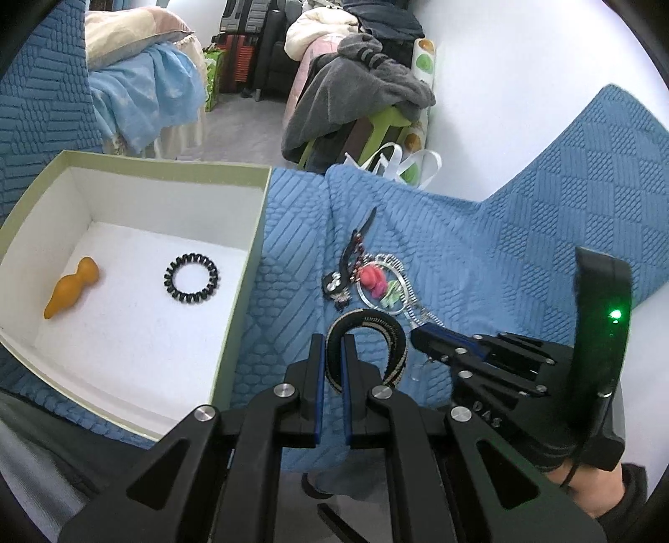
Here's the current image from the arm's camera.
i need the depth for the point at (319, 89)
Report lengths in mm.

654

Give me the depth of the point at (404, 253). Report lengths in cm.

33.2

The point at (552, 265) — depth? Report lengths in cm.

33.3

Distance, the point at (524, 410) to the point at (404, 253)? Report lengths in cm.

26.5

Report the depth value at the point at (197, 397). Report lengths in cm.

17.2

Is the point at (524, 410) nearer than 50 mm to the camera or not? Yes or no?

No

